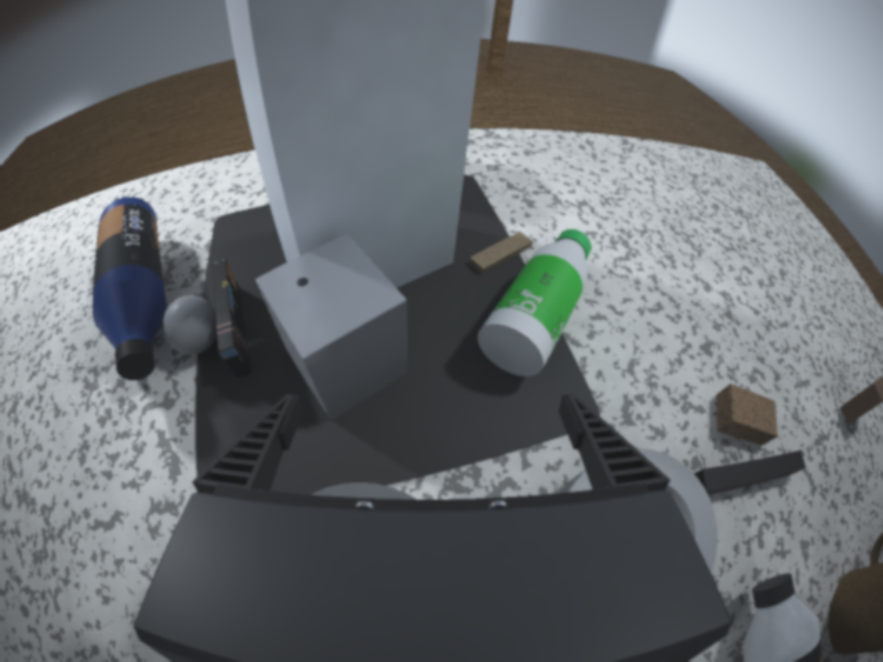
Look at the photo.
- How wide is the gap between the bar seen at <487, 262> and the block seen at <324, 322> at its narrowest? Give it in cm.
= 10.0
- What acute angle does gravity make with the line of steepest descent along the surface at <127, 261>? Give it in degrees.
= 62
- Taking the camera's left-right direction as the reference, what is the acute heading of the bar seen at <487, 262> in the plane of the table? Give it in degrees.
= 39
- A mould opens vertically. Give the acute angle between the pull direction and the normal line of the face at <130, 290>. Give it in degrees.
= 41
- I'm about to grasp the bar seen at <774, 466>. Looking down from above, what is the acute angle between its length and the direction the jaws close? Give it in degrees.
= 1
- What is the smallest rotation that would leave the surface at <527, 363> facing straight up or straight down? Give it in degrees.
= 90
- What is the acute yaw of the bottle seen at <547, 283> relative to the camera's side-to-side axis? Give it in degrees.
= 58
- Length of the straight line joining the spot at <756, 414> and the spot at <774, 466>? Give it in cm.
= 4.5
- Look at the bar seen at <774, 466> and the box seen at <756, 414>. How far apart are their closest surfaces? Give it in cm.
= 1.4
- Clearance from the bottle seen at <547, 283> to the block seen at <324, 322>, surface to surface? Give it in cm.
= 4.8
